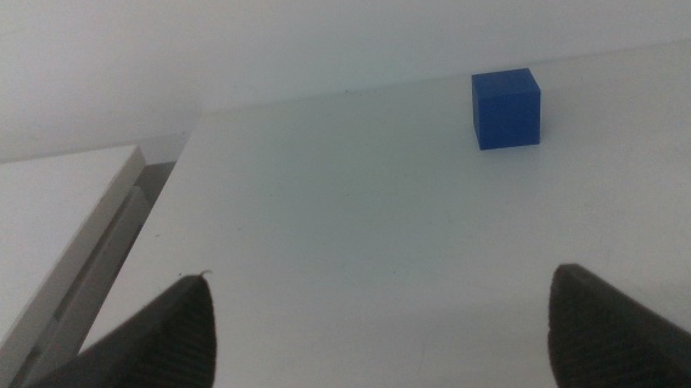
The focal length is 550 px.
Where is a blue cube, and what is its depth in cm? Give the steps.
Pixel: (505, 90)
Opposite edges: (503, 71), (510, 147)
Span in the image = √((510 - 503)² + (147 - 71)²) = 76 px
True span ≈ 6.5 cm
Depth = focal length · true span / span in the image = 550 · 6.5 / 76 = 47.0 cm
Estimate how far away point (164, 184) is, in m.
0.563
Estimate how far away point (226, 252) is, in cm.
41.7
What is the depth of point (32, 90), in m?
0.624
